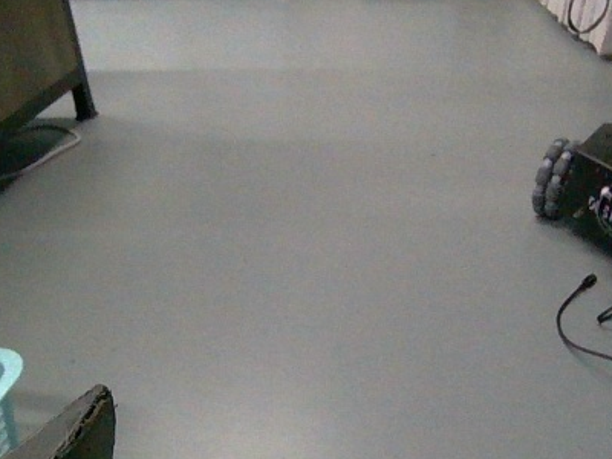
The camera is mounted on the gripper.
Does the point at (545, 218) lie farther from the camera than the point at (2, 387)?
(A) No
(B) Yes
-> (B)
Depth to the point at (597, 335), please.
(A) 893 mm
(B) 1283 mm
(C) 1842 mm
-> (A)
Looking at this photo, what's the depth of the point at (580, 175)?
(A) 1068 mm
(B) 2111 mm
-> (A)
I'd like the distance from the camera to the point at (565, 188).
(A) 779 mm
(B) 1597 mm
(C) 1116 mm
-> (C)
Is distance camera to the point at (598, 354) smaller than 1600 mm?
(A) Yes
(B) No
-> (A)
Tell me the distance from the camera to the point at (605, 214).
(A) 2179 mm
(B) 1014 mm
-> (B)
